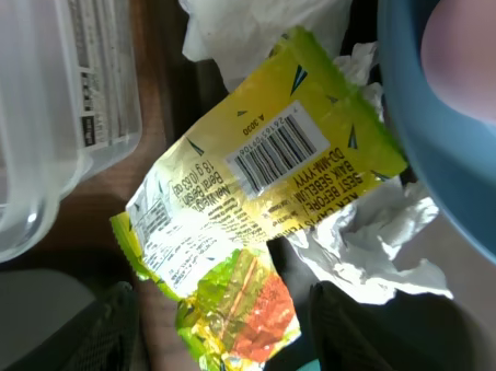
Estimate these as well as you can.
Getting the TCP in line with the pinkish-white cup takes 6.6 centimeters right and 6.6 centimeters up.
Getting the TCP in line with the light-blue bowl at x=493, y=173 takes 11.5 centimeters right and 0.8 centimeters up.
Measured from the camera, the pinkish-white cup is 8.3 centimeters away.
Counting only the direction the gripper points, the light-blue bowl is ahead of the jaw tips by 6.2 centimeters.
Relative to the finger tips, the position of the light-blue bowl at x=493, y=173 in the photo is higher.
